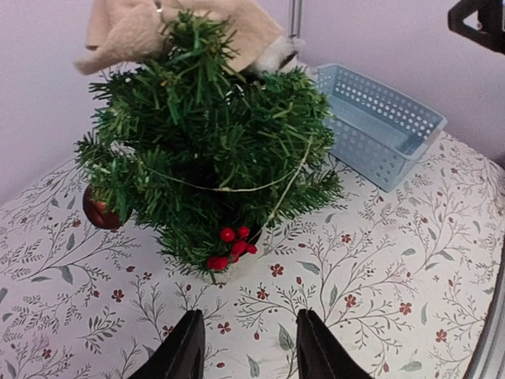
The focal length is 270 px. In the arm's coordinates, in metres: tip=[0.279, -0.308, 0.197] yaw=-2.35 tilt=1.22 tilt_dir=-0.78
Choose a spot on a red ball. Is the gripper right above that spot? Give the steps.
Red ball: at (226, 233)
Where the gripper would land: (249, 370)
Offset right in the image ≈ -0.014 m
Offset up in the image ≈ 0.059 m
Image right, in the arm's axes = (cos(yaw), sin(yaw)) = (cos(-2.35), sin(-2.35)) = (-0.703, -0.711)
Image up, in the arm's axes = (-sin(yaw), cos(yaw)) = (0.711, -0.703)
Move = offset right × image right + offset up × image up = -0.014 × (-0.703, -0.711) + 0.059 × (0.711, -0.703) = (0.052, -0.032) m
Goal = tip + move = (0.279, -0.308) + (0.052, -0.032) = (0.331, -0.340) m
Length of the move = √(0.052² + (-0.032)²) = 0.061 m
Lined up (within 0.02 m)? 0.061 ≥ 0.02, so no
